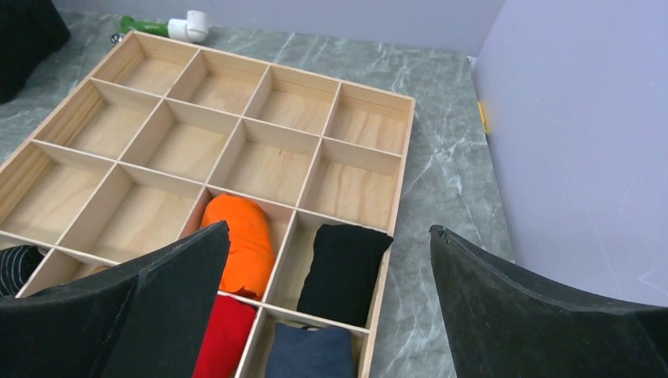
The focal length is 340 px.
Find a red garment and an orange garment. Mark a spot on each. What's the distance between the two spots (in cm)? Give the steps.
Red garment: pixel (232, 314), depth ≈ 32.2 cm
Orange garment: pixel (249, 265), depth ≈ 35.2 cm
Offset in the image plane ≈ 4.0 cm
Depth offset = 35.2 − 32.2 = 3.0 cm
Straight-line distance = √(offset in the image plane² + depth offset²) = √(4.0² + 3.0²) = 5.0 cm
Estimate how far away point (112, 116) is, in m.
0.487
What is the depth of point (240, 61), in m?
0.514
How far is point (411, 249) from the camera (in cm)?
43.1
